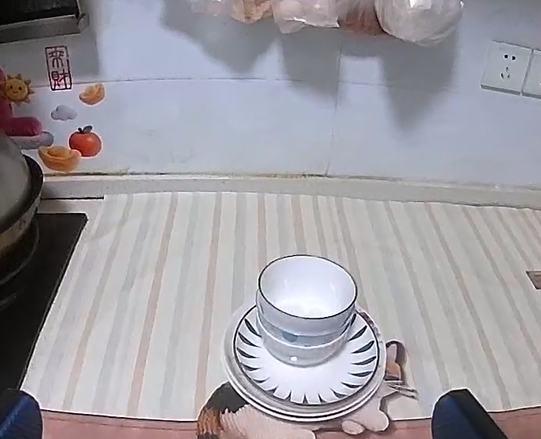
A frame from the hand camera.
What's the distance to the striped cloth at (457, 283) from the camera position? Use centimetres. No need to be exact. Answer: It's about 73 centimetres away.
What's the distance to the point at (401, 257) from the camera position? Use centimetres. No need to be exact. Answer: It's about 77 centimetres away.
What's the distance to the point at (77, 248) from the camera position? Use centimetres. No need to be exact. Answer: It's about 74 centimetres away.
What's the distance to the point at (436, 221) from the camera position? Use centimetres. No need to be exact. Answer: It's about 86 centimetres away.
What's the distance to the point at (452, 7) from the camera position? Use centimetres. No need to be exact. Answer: It's about 56 centimetres away.
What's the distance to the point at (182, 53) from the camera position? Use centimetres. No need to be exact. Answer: It's about 72 centimetres away.
